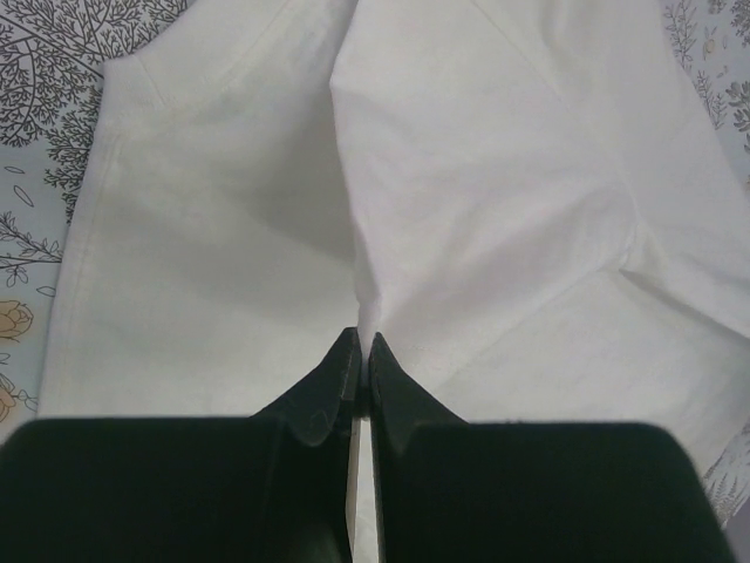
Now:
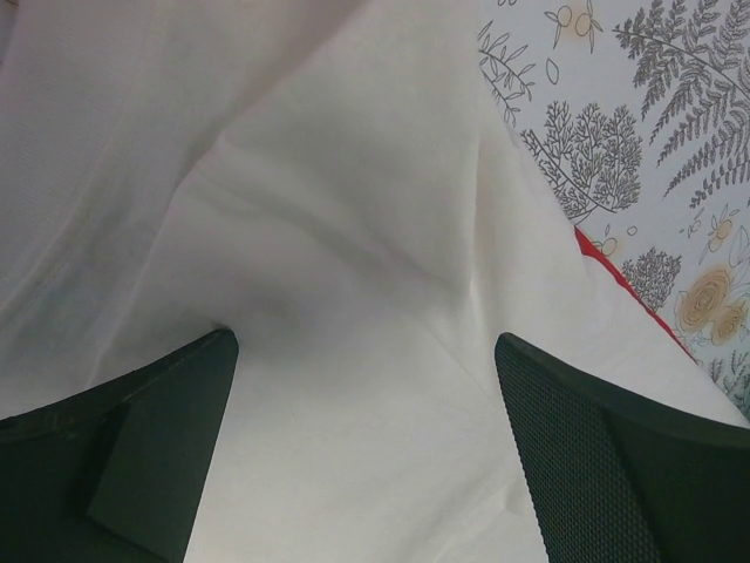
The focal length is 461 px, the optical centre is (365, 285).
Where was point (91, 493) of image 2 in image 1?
on the gripper
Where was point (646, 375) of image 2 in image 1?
out of view
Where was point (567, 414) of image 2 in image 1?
on the gripper
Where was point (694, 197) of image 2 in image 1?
out of view
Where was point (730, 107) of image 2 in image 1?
out of view
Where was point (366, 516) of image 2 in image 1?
[577, 116]
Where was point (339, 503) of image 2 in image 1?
[564, 88]
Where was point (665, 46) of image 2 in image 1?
out of view
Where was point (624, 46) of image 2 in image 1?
out of view
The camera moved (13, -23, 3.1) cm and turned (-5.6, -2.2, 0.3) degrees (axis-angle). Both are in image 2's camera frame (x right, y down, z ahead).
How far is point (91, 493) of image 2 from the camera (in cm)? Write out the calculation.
Match in image 1: it moves with the camera, so can't triangulate
Estimated depth ≈ 7.4 cm
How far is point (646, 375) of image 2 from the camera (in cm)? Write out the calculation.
Match in image 1: out of view, so can't triangulate
Estimated depth ≈ 25.9 cm
